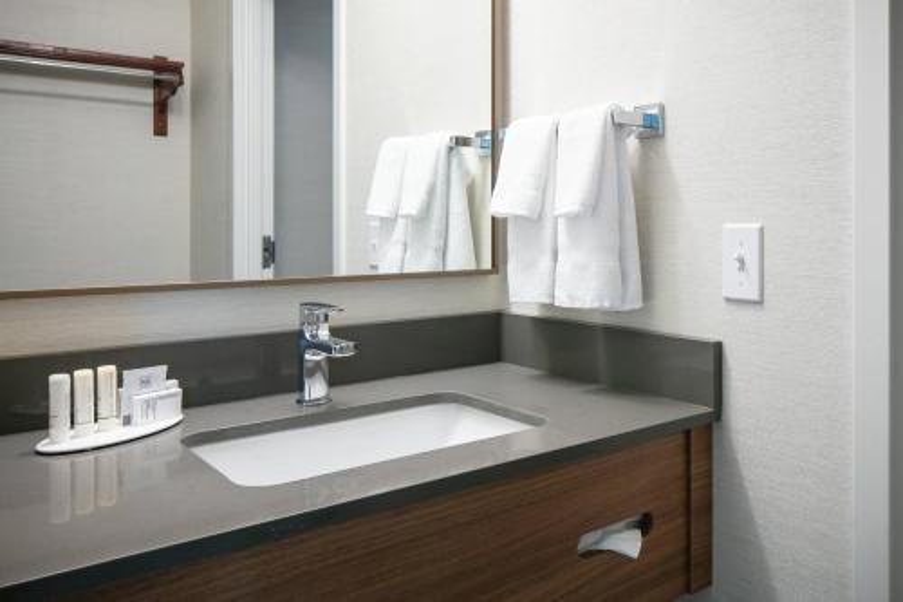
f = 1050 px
How big is the toiletry tray at column 105, row 438 along its longest side?
20 cm
How wide is the light switch plate at column 743, row 263, so I know how far to open the claw?
6 cm
Verify: width of the small white toiletry bottle at column 60, row 407 > 1 cm? Return a boolean.
true
When you look at this picture and think about how far things are from the camera, which would you say is nearer, the toiletry tray at column 105, row 438 or the white towel at column 596, row 217?
the toiletry tray
What is the maximum extent of the small white toiletry bottle at column 60, row 407?
9 cm
Longest side of the light switch plate at column 743, row 263 — how long?
11 cm
What's the z-distance of the light switch plate at column 743, row 263 from the camera?
151 cm
What size is the white towel at column 596, row 217 along its longest edge?
31 cm
